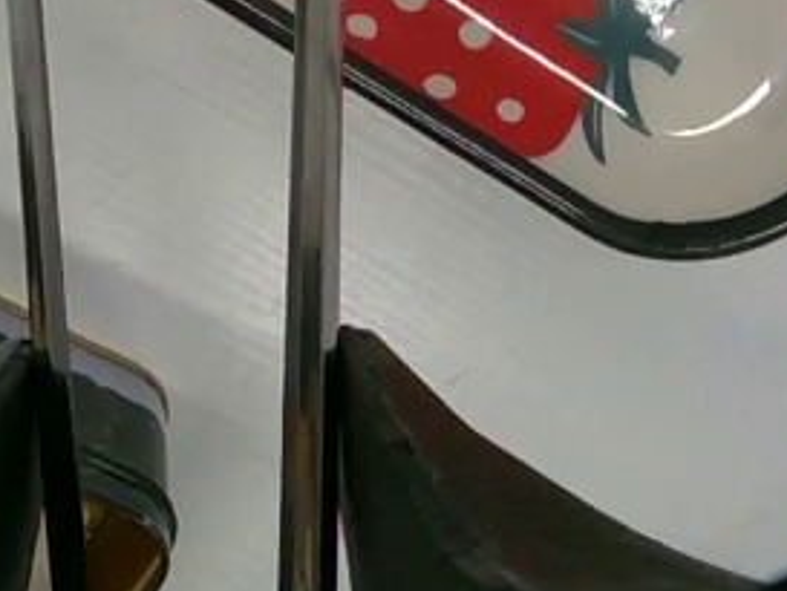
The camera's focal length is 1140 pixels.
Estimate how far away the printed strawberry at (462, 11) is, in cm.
24.3
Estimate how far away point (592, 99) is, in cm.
24.5
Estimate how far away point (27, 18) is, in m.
0.23
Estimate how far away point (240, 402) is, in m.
0.27
